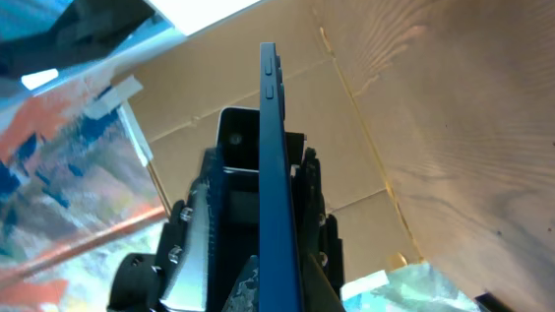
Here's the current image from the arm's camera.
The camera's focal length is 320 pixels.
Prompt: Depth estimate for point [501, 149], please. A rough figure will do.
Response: Depth: 30 centimetres.

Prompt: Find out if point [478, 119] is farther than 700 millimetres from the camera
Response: No.

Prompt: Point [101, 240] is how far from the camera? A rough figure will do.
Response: It's 91 centimetres away.

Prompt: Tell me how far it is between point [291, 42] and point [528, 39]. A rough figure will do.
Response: It comes to 69 centimetres.

